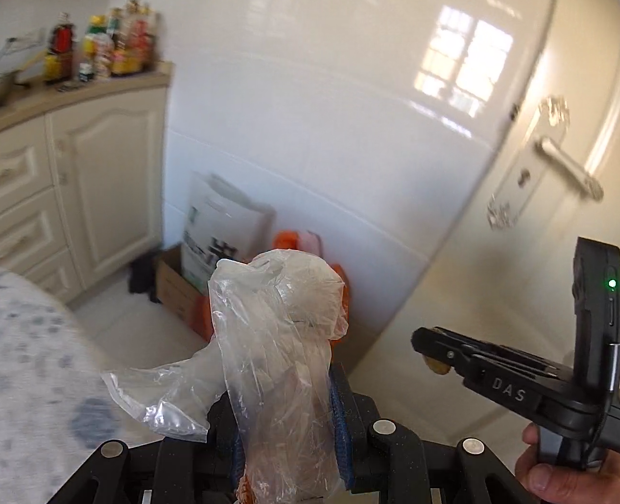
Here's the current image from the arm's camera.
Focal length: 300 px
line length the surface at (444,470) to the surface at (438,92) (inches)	24
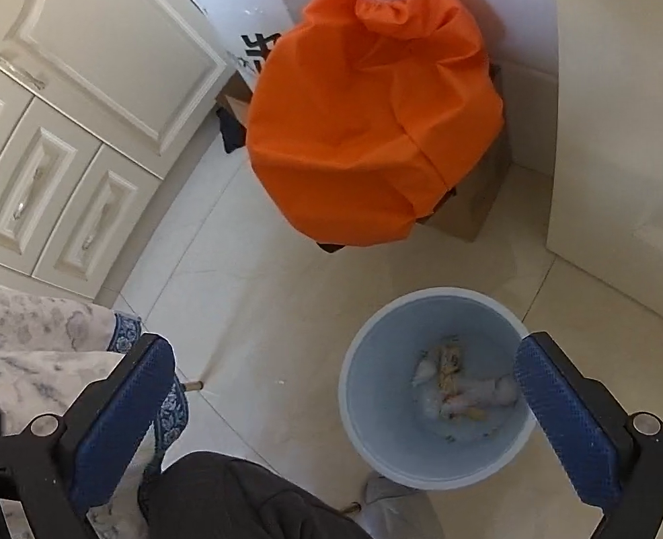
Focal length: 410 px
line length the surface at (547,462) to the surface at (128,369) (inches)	28
